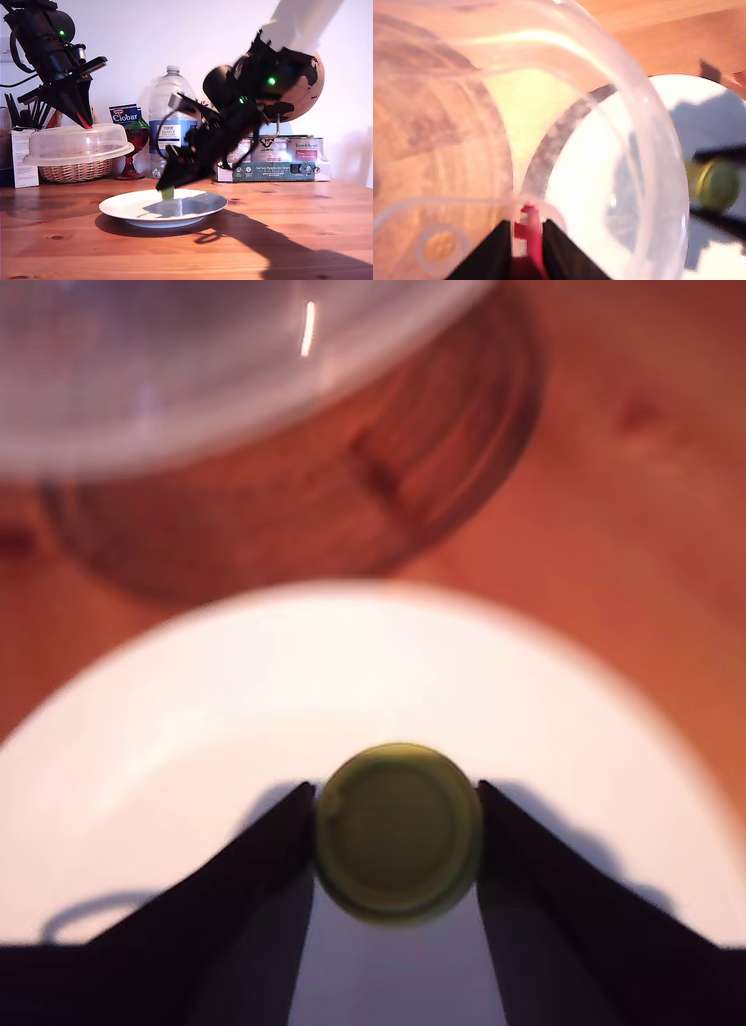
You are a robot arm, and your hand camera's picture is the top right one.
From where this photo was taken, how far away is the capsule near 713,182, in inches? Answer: 10.1 inches.
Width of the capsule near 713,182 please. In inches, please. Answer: 1.2 inches.
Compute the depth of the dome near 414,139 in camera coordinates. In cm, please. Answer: 26.4 centimeters.
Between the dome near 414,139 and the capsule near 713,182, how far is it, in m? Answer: 0.170 meters.
